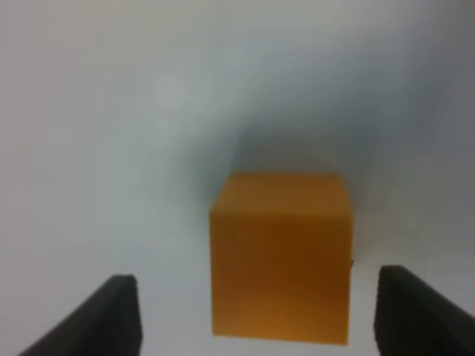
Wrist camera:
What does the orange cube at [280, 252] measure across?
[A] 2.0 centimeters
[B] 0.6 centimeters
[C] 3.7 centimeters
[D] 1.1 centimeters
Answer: [C]
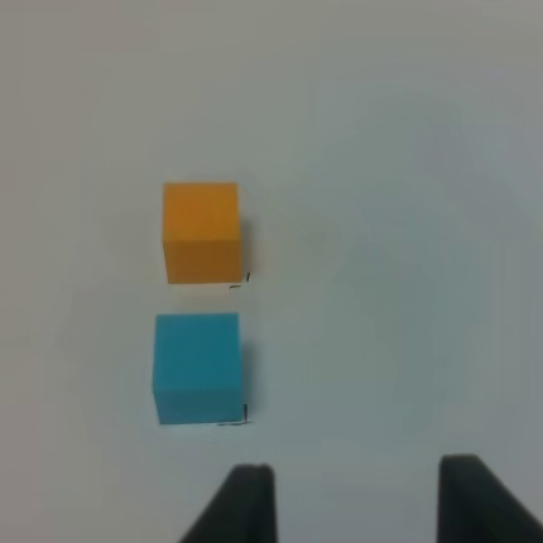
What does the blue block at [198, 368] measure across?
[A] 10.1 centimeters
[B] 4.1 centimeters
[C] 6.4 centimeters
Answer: [B]
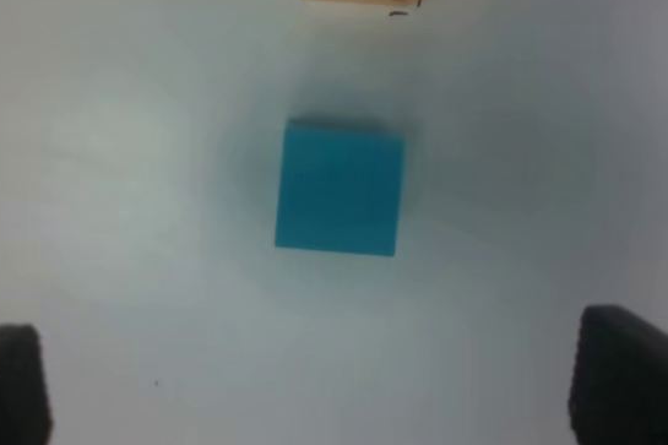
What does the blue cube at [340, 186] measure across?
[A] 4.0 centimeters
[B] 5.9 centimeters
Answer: [A]
